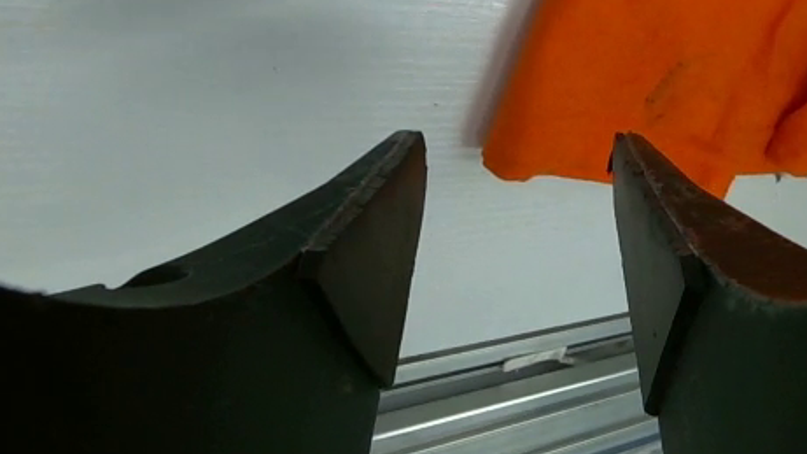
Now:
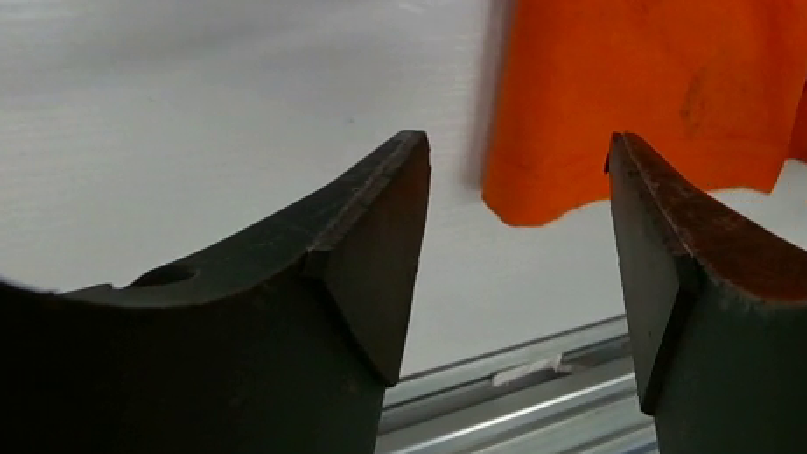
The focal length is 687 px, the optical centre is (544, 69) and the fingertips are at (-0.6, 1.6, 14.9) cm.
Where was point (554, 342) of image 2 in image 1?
[554, 336]
